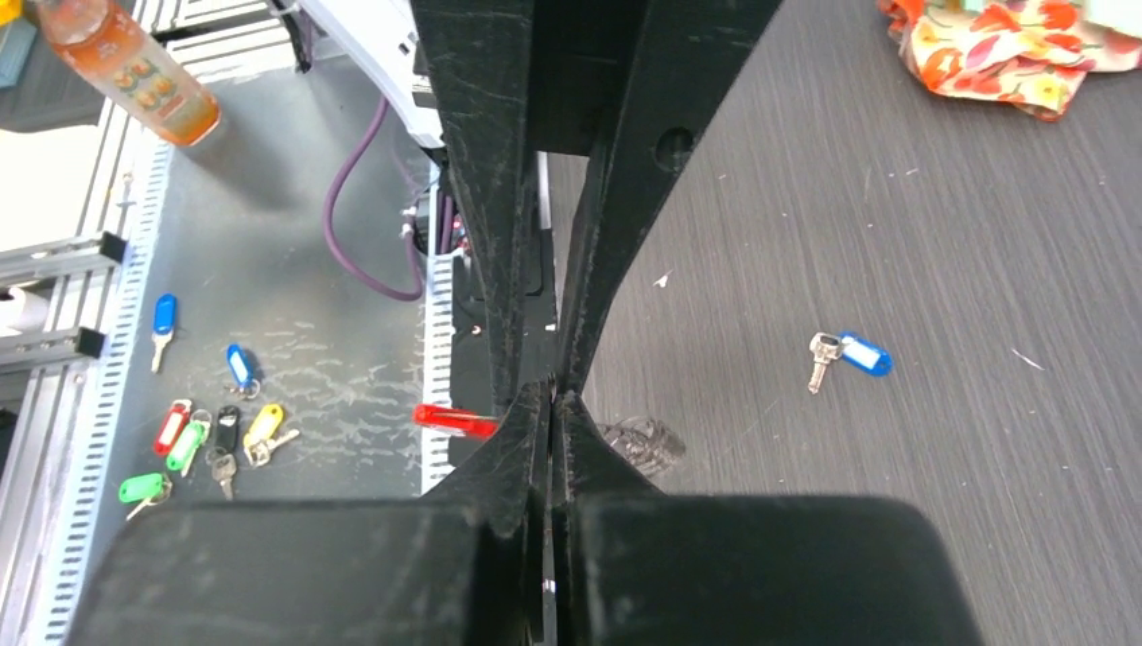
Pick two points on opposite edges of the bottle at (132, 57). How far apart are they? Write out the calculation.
True size: about 7.5 cm
Edges: (101, 92), (150, 38)
Size in the image = sqrt((150 - 101)^2 + (92 - 38)^2) = 73 px
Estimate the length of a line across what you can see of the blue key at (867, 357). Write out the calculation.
True size: about 4.2 cm
Edges: (842, 343), (890, 369)
Size in the image = sqrt((890 - 842)^2 + (369 - 343)^2) = 55 px
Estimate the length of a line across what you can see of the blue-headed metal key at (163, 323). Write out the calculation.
True size: about 8.6 cm
Edges: (157, 372), (168, 294)
Size in the image = sqrt((168 - 157)^2 + (372 - 294)^2) = 79 px
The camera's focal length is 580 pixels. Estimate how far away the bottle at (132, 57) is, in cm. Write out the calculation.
Distance = focal length * true size / size in the image = 580 * 7.5 / 73 = 59.6 cm
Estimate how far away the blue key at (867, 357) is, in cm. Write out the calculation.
Distance = focal length * true size / size in the image = 580 * 4.2 / 55 = 44.3 cm
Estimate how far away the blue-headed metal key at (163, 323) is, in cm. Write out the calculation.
Distance = focal length * true size / size in the image = 580 * 8.6 / 79 = 63.1 cm
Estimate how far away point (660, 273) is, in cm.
53.4
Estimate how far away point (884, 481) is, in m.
0.443
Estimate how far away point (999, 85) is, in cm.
50.6
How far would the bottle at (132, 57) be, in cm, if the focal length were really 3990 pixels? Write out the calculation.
Distance = focal length * true size / size in the image = 3990 * 7.5 / 73 = 409.9 cm
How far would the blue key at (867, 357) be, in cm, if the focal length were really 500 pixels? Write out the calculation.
Distance = focal length * true size / size in the image = 500 * 4.2 / 55 = 38.2 cm
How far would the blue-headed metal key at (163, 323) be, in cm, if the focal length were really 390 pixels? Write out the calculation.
Distance = focal length * true size / size in the image = 390 * 8.6 / 79 = 42.5 cm
